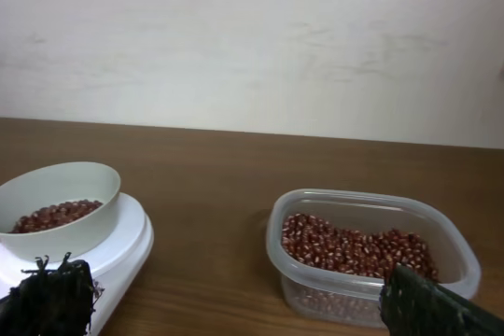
(1) How far must I translate sideways so my jaws align with the scale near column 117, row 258?
a: right by 118mm b: left by 118mm
Solution: b
(2) Along the approach direction, how far is the scale past the fingertips?
a: 38mm b: 149mm c: 75mm
Solution: b
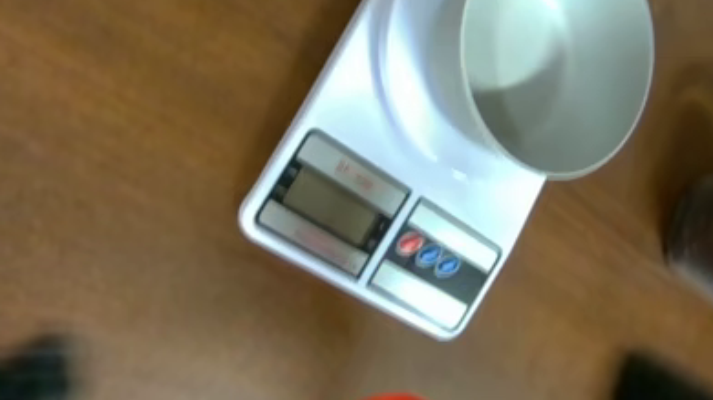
(3) How far must I translate sideways so my jaws align with the scale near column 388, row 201?
a: right by 21mm b: left by 21mm
Solution: a
(4) Along the approach direction, how far is the scale past the fingertips?
a: 42mm b: 205mm c: 71mm d: 121mm
Solution: b
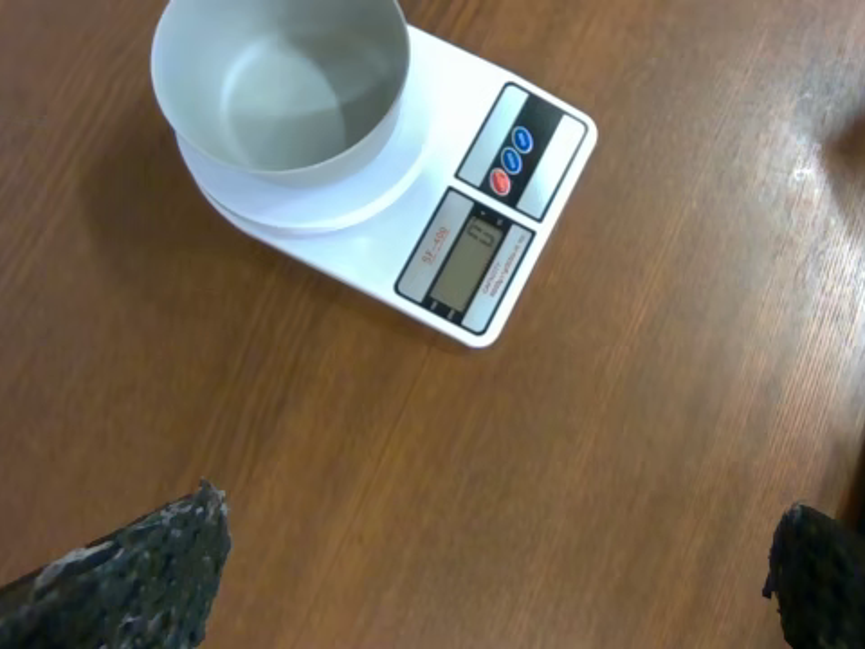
(5) How far must I translate sideways so my jaws align with the scale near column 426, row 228?
a: left by 46mm b: right by 46mm
Solution: a
(6) Along the approach direction, how far is the scale past the fingertips?
a: 121mm b: 172mm c: 347mm d: 244mm
Solution: d
